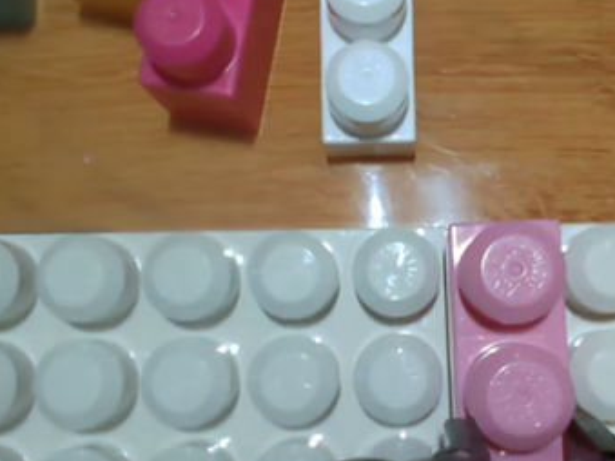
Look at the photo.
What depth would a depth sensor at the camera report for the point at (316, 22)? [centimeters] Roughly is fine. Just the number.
30
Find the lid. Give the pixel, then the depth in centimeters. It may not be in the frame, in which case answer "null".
null
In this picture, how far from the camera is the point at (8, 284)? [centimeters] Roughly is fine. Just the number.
26
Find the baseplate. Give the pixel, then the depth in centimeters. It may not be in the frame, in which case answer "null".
(175, 380), 25 cm
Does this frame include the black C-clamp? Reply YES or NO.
NO
